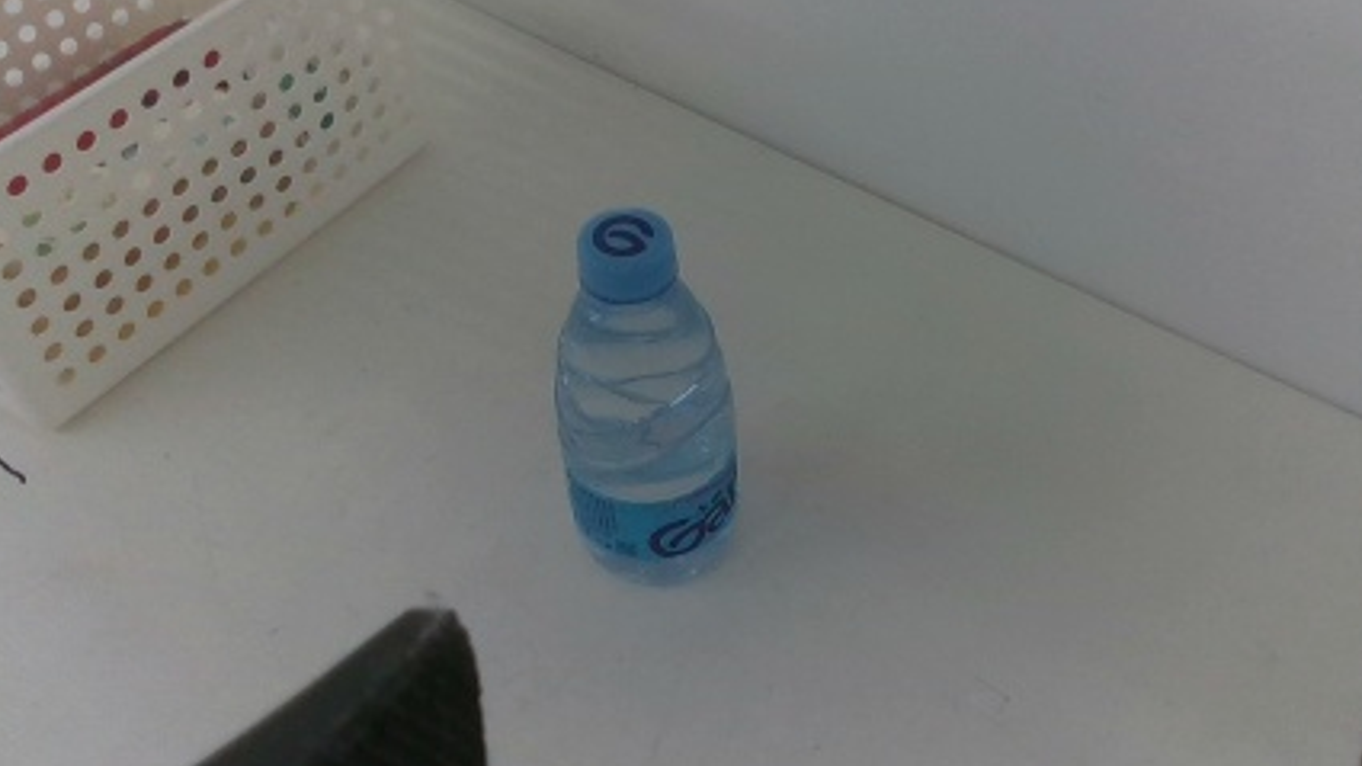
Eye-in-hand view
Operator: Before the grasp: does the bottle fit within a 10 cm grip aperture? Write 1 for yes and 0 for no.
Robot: 1
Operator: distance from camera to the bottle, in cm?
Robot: 48.8 cm
